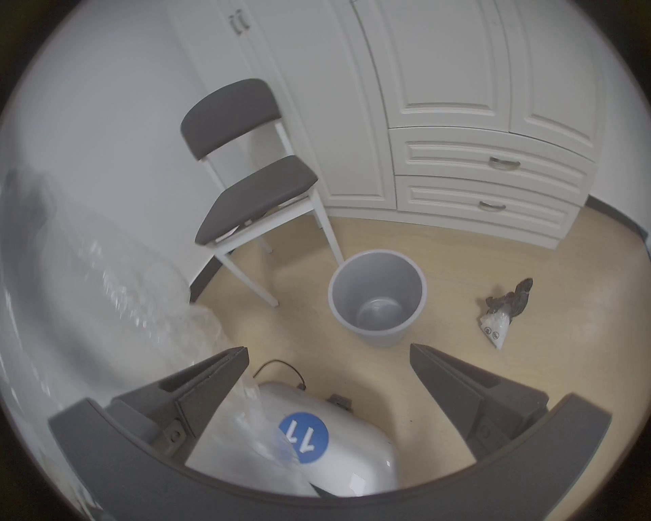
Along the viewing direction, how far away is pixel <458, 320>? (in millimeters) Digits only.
475
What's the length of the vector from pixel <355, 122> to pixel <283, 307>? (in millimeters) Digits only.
783
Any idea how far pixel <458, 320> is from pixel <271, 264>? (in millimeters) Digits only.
875
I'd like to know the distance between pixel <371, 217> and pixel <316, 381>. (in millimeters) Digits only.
776
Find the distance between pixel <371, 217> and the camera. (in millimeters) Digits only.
885
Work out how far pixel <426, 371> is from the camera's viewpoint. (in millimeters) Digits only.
72
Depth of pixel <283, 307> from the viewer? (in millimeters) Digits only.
734
